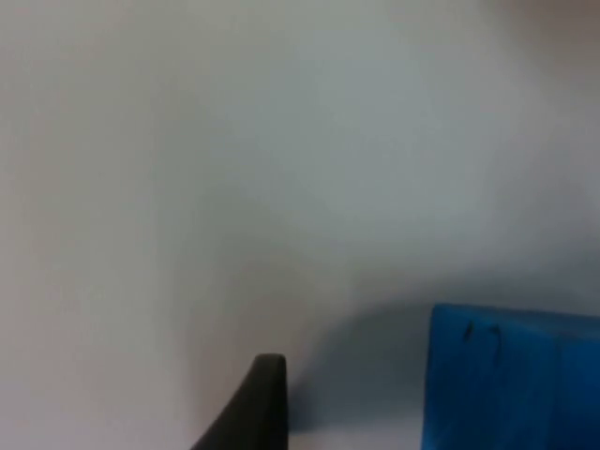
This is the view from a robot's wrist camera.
### Distance of the point at column 28, row 162 from the lens? Answer in a sentence.
As far as I can tell, the point at column 28, row 162 is 4.9 in from the camera.

### Would you say the point at column 270, row 133 sits under 2.2 in away from the camera? Answer yes or no.
No.

### If I'm looking through this camera, how far away is the point at column 425, row 299? Answer in a sentence.
The depth of the point at column 425, row 299 is 5.3 in.

### the depth at the point at column 309, row 331? Answer in a sentence.
From the lens, the point at column 309, row 331 is about 5.1 in away.

### depth from camera for the point at column 289, row 434
Answer in a sentence.
The point at column 289, row 434 has a depth from the camera of 5.1 in.

